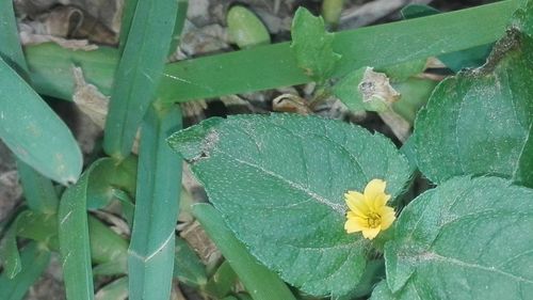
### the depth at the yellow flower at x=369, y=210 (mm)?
Roughly 211 mm

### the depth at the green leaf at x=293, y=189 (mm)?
Roughly 214 mm

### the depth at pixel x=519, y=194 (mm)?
Roughly 205 mm

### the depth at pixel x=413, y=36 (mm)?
Roughly 235 mm

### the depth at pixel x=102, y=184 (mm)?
Roughly 242 mm

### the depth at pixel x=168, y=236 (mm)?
Roughly 230 mm

